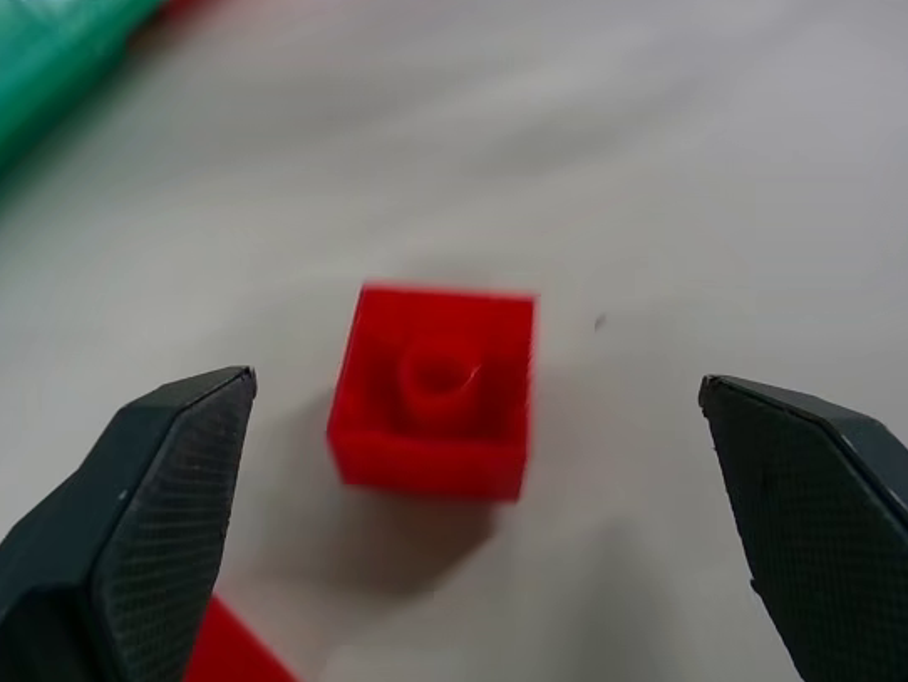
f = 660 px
the larger red block camera depth = 4.7in
width of the larger red block in scene = 1.3in
